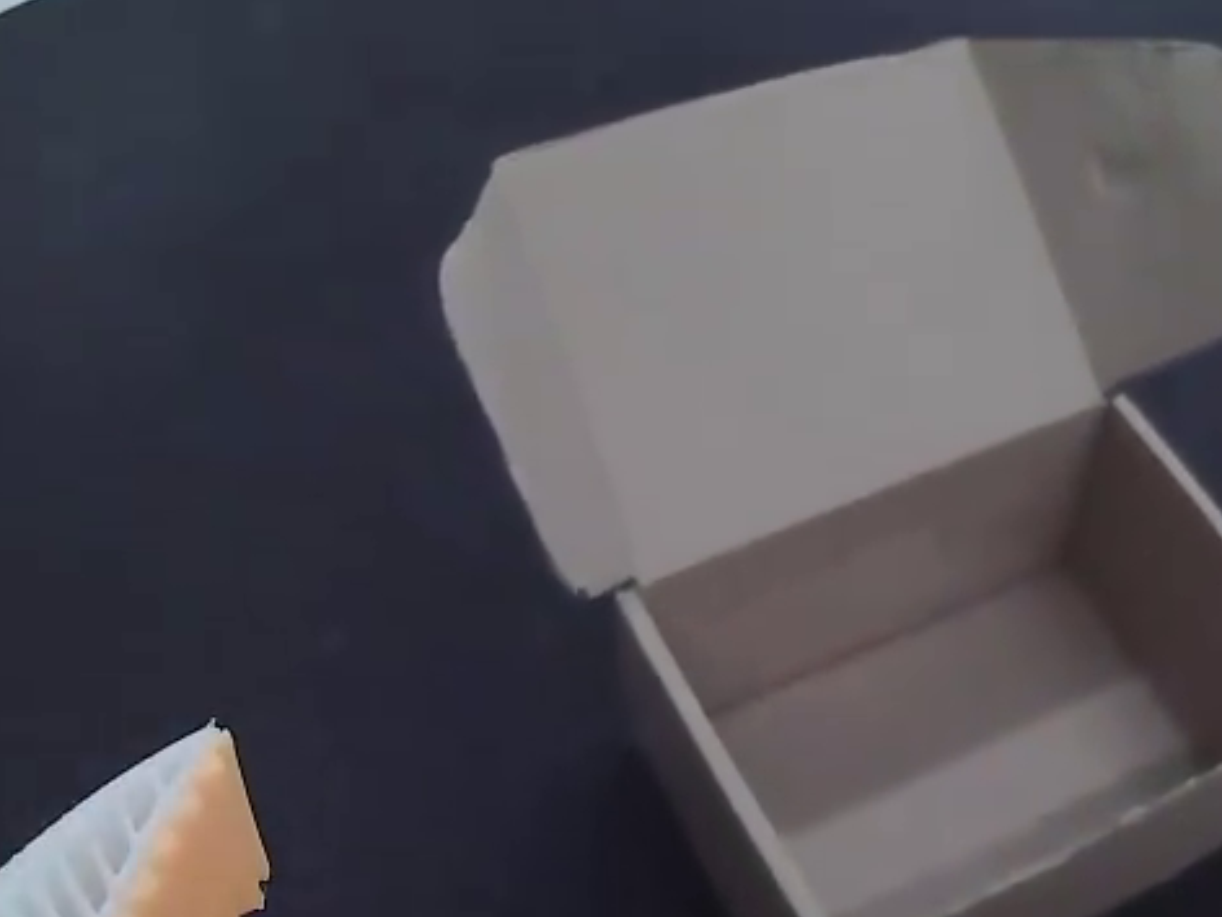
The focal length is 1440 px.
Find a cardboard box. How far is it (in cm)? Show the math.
Position in the image: (798, 335)
Edges: (795, 75), (1153, 882)
Size in pixels = √((1153 - 795)² + (882 - 75)²) = 883 px
Real size ≈ 27.4 cm
Depth = focal length · real size / size in pixels = 1440 · 27.4 / 883 = 44.7 cm
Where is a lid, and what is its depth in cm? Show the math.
Position in the image: (746, 309)
Edges: (803, 75), (956, 460)
Size in pixels = √((956 - 803)² + (460 - 75)²) = 414 px
Real size ≈ 12.8 cm
Depth = focal length · real size / size in pixels = 1440 · 12.8 / 414 = 44.5 cm
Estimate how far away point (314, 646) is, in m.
0.48
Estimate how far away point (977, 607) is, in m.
0.51
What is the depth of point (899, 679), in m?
0.49
